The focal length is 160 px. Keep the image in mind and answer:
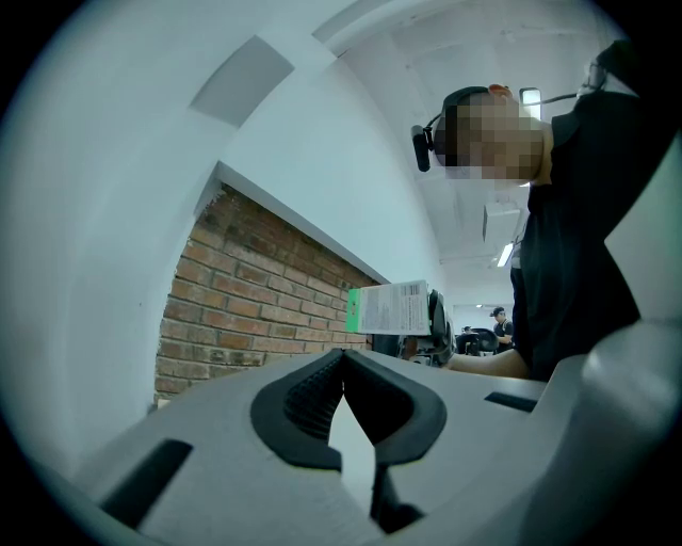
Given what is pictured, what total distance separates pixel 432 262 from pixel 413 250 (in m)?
1.175

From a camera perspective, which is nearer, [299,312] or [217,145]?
[217,145]

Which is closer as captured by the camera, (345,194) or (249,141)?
(249,141)

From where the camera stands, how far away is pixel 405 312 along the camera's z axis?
0.630 ft

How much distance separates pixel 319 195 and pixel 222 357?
67.0 cm

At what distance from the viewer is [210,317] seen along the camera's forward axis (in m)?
0.407

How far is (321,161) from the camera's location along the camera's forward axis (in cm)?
59.8

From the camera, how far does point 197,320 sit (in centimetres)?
37.6

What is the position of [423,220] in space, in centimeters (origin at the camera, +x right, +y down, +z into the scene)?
(120.8, -73.1, 214.1)

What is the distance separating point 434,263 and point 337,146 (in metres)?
2.656

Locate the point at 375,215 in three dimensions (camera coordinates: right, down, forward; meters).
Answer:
(0.212, -0.330, 0.936)

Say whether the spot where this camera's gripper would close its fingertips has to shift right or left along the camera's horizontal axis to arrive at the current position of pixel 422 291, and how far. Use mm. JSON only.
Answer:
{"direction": "right", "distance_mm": 96}

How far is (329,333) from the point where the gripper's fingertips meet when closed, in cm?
74.6

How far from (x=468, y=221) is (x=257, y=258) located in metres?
3.367

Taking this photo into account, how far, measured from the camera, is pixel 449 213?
96.65 inches

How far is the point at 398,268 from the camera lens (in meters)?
1.169

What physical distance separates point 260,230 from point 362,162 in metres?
0.738

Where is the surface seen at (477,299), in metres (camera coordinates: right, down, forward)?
(3.922, 0.828, 3.751)

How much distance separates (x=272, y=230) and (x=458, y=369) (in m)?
0.694

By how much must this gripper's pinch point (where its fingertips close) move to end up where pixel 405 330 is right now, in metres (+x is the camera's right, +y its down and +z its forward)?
(0.072, 0.020, 0.074)

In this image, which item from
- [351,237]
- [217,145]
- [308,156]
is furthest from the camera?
[351,237]

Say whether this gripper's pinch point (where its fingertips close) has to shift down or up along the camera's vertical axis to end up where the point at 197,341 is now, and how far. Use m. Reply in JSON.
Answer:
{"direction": "down", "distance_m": 0.162}

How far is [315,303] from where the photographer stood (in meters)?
0.745

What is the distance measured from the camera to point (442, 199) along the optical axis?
7.329 ft

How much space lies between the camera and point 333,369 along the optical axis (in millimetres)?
91

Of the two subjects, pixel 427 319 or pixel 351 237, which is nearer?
pixel 427 319

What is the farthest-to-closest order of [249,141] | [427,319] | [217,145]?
[249,141], [217,145], [427,319]
